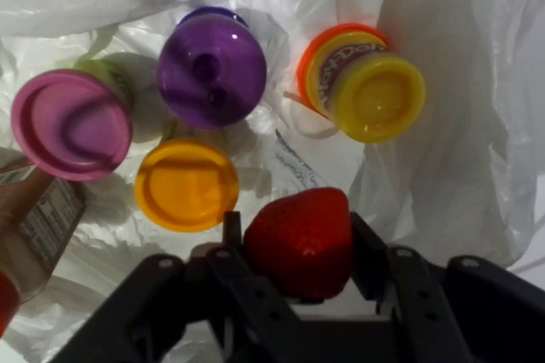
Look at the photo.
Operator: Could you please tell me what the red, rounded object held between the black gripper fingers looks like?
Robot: A strawberry
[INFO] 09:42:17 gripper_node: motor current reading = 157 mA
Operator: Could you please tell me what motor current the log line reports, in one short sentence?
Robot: The log line reports a motor current of 157 mA.
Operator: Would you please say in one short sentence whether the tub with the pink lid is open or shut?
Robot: The tub with the pink lid is shut.
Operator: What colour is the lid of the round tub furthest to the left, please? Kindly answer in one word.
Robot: Pink
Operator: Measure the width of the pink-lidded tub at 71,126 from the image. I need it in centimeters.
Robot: about 5.1 cm
